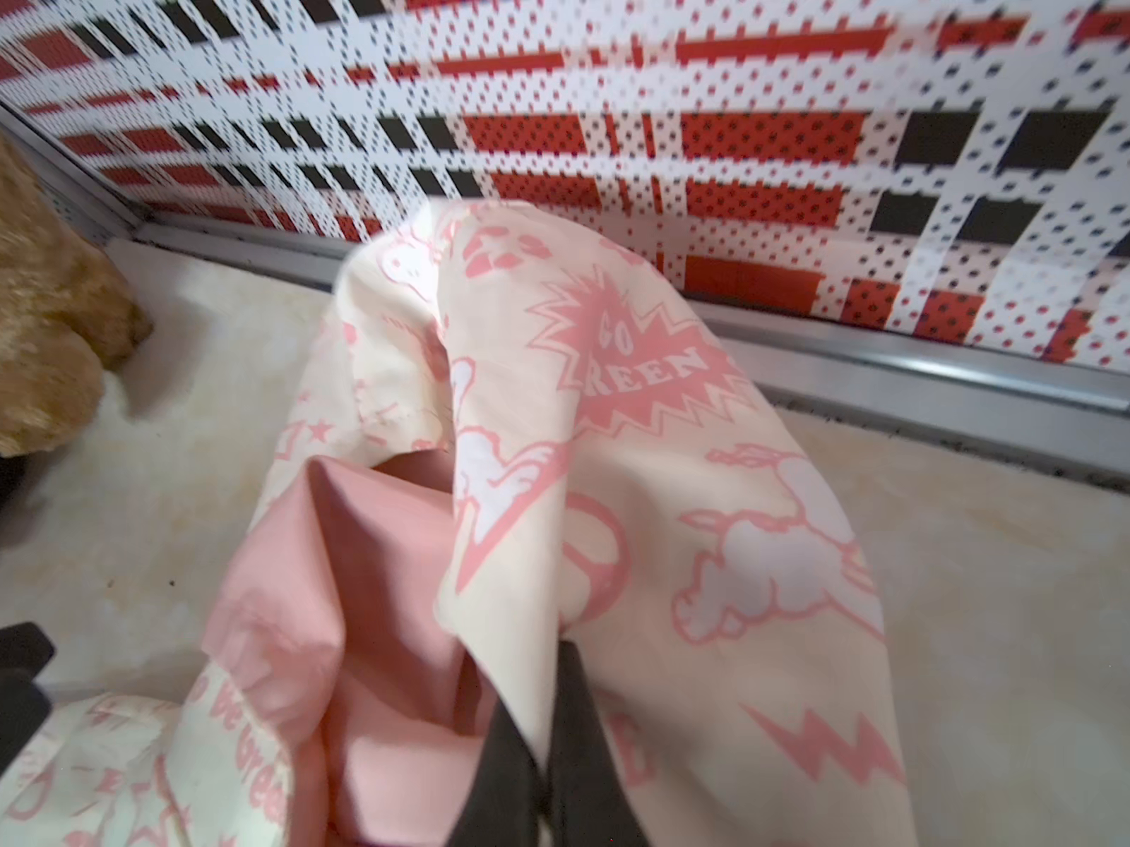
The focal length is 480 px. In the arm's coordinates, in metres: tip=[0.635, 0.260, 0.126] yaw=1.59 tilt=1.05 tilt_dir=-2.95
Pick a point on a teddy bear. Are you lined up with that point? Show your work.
Teddy bear: pixel (4, 292)
Spot straight below the gripper: (541, 686)
Error right in the image ≈ -0.368 m
Error up in the image ≈ 0.218 m
Image right, in the arm's axes = (cos(yaw), sin(yaw)) = (cos(1.59), sin(1.59)) = (-0.019, 1.000)
Image up, in the arm's axes = (-sin(yaw), cos(yaw)) = (-1.000, -0.019)
Move = error right × image right + error up × image up = -0.368 × (-0.019, 1.000) + 0.218 × (-1.000, -0.019) = (-0.211, -0.372) m
Target = tip + move = (0.635, 0.260) + (-0.211, -0.372) = (0.424, -0.112) m
Distance to move = √((-0.211)² + (-0.372)²) = 0.428 m
Lined up (within 0.02 m)? 0.428 ≥ 0.02, so no
